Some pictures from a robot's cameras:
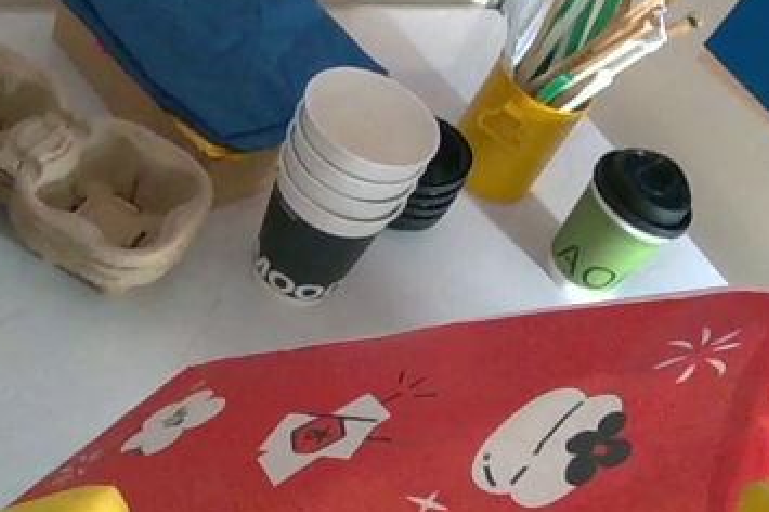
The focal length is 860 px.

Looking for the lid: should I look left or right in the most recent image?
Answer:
right
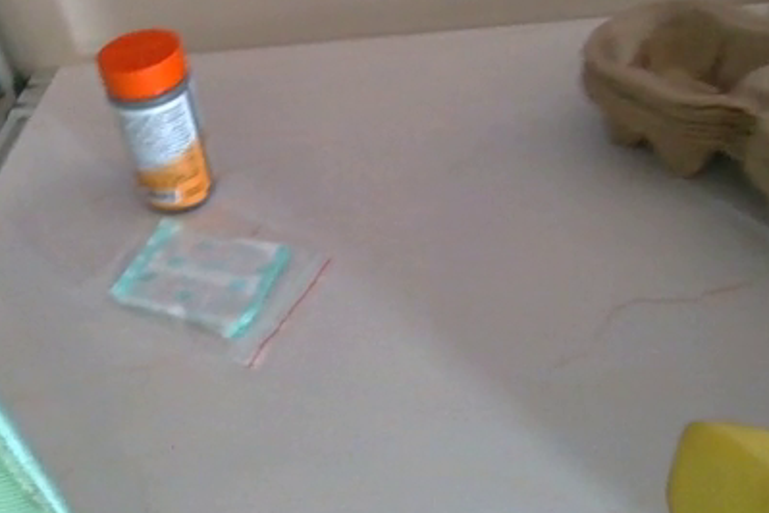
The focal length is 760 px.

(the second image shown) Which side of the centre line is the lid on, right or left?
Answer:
left
